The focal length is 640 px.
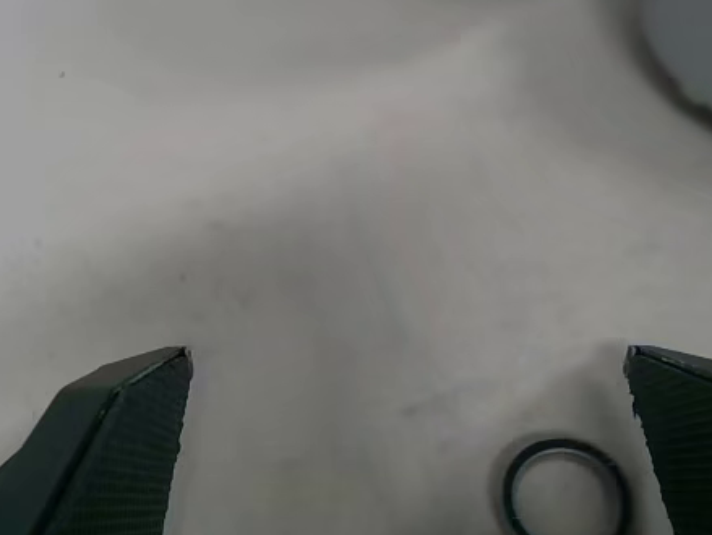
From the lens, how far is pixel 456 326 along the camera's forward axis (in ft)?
0.386

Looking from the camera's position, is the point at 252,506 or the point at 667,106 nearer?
the point at 252,506

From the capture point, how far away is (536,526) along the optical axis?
9.6 centimetres

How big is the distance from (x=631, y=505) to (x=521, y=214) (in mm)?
59

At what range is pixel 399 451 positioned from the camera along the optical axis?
105mm

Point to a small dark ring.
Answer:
(565,501)

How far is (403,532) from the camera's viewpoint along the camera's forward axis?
0.098 m

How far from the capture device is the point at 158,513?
8.5 cm

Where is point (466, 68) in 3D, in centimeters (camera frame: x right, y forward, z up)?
(2.6, 15.6, 4.7)

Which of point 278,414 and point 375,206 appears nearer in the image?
point 278,414

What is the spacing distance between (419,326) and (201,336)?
0.135 ft

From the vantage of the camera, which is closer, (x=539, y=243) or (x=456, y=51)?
(x=539, y=243)

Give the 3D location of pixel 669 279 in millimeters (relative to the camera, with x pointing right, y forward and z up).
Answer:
(58, 118, -2)

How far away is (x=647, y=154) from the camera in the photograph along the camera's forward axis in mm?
136

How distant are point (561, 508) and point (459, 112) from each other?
8.9 cm

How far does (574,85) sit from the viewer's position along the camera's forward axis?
0.149 meters

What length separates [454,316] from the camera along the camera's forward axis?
0.389 ft

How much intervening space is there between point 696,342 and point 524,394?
32 millimetres
